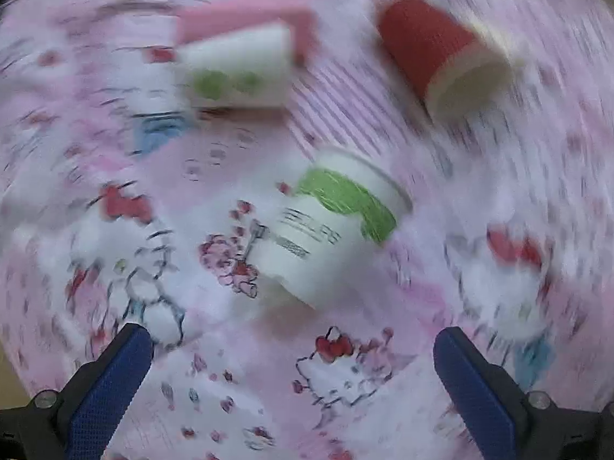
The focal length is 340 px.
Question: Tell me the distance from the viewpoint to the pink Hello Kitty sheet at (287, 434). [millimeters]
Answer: 187 mm, roughly.

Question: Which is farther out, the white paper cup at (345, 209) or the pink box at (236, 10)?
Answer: The pink box, by depth.

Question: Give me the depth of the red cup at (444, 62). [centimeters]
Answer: I'd say 20.3 cm.

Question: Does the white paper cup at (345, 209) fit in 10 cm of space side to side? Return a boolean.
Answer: True

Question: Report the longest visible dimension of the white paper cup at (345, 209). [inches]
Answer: I'd put the white paper cup at (345, 209) at 3.2 in.

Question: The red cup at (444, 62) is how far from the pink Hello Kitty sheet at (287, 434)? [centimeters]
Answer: Close to 27.9 cm.

